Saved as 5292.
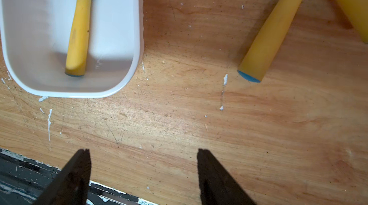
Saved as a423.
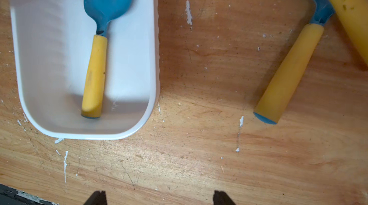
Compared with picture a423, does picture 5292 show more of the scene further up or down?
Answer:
Down
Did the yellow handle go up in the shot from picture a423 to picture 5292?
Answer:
Yes
